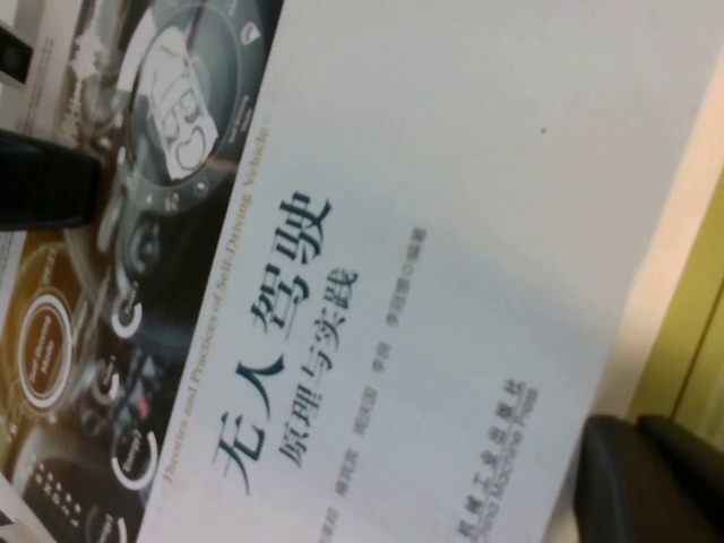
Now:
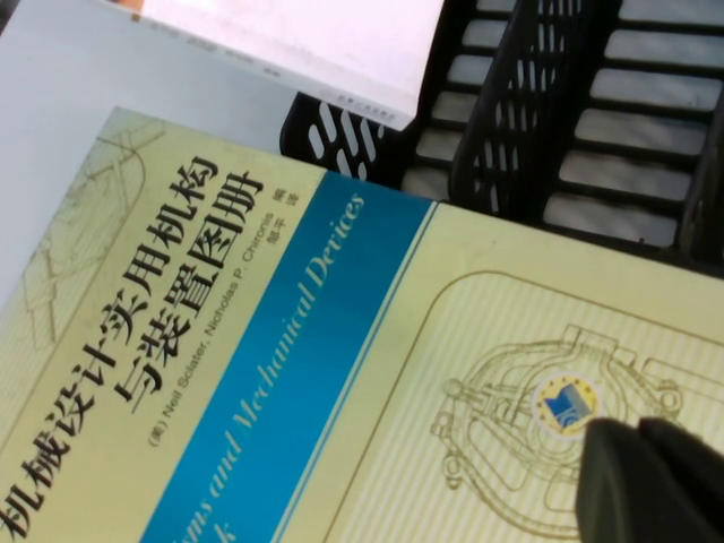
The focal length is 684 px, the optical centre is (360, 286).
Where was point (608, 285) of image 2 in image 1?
out of view
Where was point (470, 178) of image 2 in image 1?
out of view
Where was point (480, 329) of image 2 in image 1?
out of view
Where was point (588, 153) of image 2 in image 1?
out of view
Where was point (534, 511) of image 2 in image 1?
out of view
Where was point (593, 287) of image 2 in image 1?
out of view
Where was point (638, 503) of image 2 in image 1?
on the gripper
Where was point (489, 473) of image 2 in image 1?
out of view
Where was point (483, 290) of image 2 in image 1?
out of view
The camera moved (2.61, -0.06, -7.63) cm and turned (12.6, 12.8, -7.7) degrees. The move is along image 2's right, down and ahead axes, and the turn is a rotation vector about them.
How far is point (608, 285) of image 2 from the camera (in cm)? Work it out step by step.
Same point in image 1: out of view, so can't triangulate
Depth ≈ 18.7 cm
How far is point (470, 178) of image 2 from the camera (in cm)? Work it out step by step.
Same point in image 1: out of view, so can't triangulate
Depth ≈ 26.6 cm
